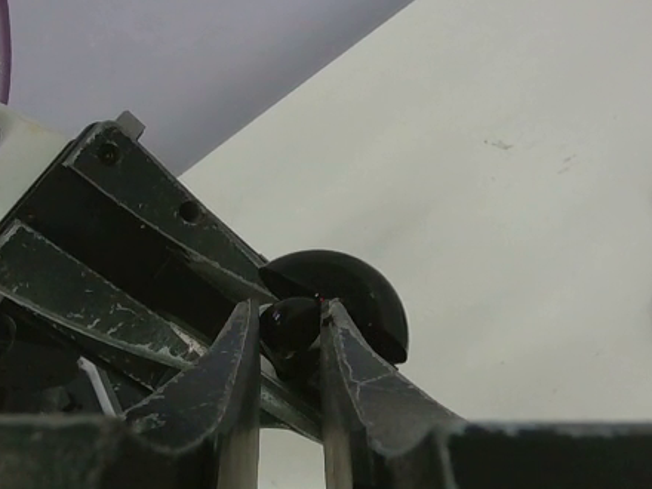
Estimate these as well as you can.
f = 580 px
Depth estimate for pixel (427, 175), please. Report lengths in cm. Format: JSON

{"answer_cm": 60.2}

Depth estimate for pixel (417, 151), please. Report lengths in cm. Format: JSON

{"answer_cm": 62.3}

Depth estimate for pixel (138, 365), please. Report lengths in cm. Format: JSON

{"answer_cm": 18.7}

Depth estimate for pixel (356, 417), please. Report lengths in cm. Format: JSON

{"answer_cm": 7.7}

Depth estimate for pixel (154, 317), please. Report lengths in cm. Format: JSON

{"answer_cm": 17.6}

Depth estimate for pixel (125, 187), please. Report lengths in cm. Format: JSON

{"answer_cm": 18.4}

